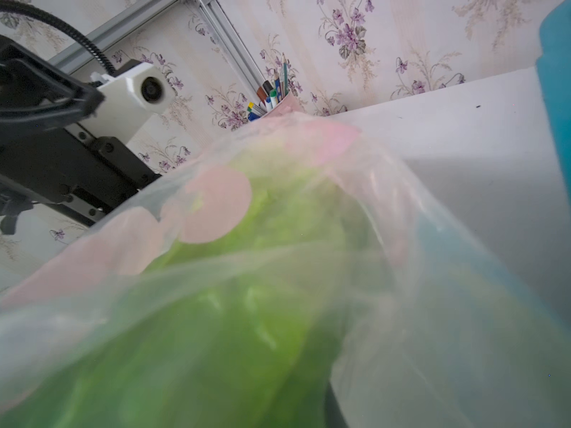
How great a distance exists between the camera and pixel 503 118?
0.245m

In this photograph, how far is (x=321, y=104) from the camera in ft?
1.957

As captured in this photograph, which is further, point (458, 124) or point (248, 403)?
point (458, 124)

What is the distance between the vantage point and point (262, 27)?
1.828ft

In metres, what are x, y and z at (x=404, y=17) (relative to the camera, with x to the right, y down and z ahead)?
(0.183, -0.282, 0.363)

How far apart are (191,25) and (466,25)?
0.589 metres

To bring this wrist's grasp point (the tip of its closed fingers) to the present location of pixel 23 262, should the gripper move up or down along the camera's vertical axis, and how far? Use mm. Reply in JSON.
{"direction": "down", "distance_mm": 43}

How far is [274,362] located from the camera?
0.115m

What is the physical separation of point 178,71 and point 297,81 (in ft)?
0.972

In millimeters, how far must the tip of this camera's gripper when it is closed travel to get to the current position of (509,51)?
443

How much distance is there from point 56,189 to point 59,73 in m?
0.069

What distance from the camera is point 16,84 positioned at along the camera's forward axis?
0.439ft

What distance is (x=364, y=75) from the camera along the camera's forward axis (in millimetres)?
469

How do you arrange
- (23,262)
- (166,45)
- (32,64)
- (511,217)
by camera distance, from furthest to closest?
(166,45)
(23,262)
(511,217)
(32,64)

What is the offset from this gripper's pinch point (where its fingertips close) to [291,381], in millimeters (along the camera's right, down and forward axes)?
(0, 17, 8)

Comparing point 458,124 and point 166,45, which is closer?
point 458,124

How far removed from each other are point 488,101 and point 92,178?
40.4 cm

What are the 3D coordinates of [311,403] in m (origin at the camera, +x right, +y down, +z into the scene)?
(0.007, 0.047, 0.064)

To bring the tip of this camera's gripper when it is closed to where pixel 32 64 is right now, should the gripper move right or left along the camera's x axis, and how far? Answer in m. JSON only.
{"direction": "left", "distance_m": 0.143}

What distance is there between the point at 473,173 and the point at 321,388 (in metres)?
0.226

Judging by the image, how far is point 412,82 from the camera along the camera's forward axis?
418 mm

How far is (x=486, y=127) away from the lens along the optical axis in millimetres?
251

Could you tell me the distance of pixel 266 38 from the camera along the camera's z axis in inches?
22.51

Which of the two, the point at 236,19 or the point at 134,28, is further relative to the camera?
the point at 236,19

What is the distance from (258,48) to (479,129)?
0.548 m

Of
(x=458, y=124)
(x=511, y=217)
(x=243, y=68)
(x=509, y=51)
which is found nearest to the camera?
(x=511, y=217)

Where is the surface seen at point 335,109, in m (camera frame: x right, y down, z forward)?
(0.122, -0.236, 0.579)
